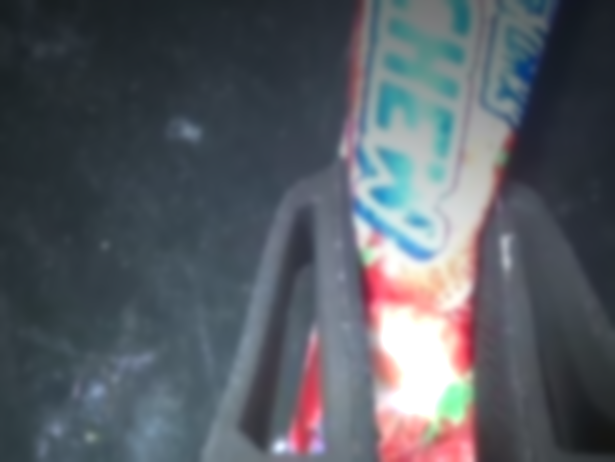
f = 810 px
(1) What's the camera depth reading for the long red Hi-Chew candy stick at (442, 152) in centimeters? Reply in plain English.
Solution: 10.7 centimeters.
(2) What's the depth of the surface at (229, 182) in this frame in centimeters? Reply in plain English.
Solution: Depth: 13.0 centimeters.
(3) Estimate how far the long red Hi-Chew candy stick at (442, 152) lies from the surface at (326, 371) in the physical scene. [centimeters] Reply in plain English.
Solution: roughly 3.4 centimeters
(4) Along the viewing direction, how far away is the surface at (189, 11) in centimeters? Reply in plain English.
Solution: It's roughly 12.7 centimeters from the lens.
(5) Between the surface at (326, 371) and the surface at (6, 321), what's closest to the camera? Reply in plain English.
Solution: The surface at (326, 371), by the look of it.
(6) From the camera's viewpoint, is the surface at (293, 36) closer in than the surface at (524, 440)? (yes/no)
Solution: No
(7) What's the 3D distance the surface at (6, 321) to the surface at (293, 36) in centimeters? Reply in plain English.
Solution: Close to 6.7 centimeters.
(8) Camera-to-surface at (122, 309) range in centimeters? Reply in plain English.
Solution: I'd estimate 13.5 centimeters.
